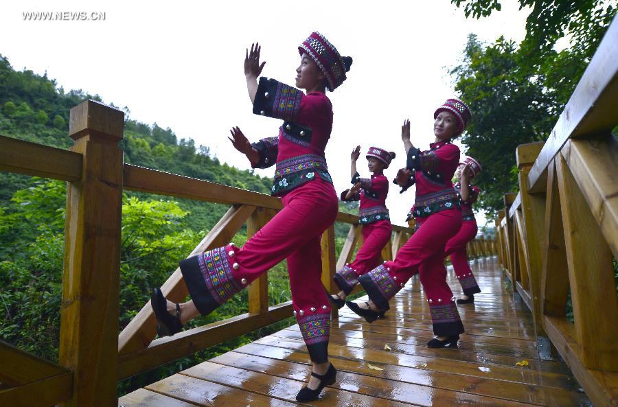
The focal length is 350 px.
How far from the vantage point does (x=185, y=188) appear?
1748 millimetres

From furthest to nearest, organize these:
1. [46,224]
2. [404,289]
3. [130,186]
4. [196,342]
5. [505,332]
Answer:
[404,289]
[46,224]
[505,332]
[196,342]
[130,186]

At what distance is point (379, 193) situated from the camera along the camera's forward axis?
3350 mm

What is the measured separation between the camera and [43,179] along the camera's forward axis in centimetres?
486

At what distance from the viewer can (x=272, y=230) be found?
1289 millimetres

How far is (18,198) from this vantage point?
10.7 ft

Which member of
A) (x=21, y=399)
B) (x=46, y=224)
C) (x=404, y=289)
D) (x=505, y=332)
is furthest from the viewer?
(x=404, y=289)

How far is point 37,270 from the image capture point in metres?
2.77

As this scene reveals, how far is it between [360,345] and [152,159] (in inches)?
613

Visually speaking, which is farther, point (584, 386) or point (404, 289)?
point (404, 289)

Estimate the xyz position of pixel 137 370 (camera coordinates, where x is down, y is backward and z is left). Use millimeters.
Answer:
(715, -1478, 731)

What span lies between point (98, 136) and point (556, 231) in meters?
1.88

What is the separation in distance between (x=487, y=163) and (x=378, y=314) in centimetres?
731

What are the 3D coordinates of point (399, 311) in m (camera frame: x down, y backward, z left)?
(1.05, -3.34, -0.88)

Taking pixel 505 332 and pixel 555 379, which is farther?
pixel 505 332

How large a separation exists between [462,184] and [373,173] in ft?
2.86

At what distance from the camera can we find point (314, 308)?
1.54 meters

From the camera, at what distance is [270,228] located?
1.30 metres

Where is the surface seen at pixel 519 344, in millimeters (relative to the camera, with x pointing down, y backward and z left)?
(875, -2152, -1308)

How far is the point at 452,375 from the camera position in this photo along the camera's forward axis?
5.53 feet

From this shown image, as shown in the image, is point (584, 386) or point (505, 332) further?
point (505, 332)

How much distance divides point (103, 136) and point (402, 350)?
1959 mm

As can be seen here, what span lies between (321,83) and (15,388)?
158cm
